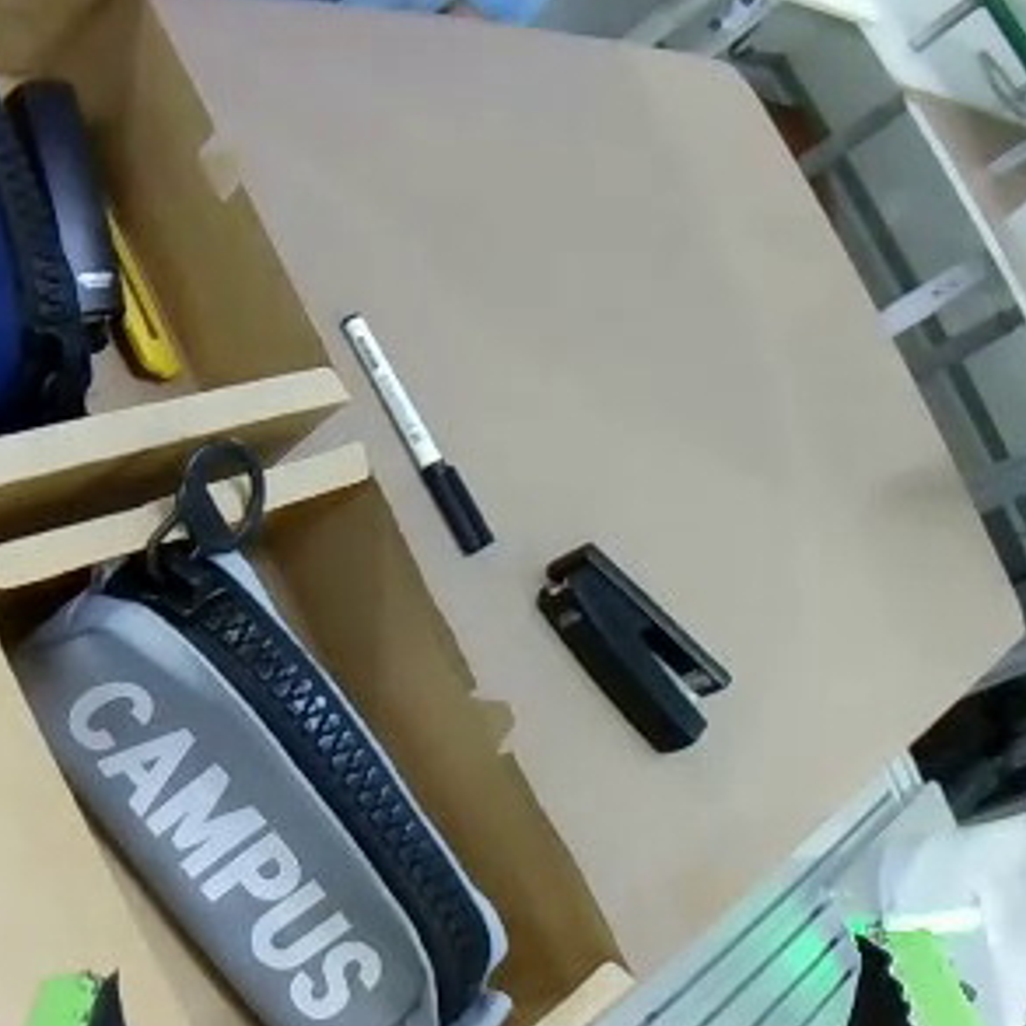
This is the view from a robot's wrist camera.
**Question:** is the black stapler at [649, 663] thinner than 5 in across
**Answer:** yep

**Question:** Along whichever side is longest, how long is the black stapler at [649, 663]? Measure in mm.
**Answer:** approximately 120 mm

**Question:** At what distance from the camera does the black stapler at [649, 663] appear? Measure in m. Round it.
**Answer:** approximately 0.66 m

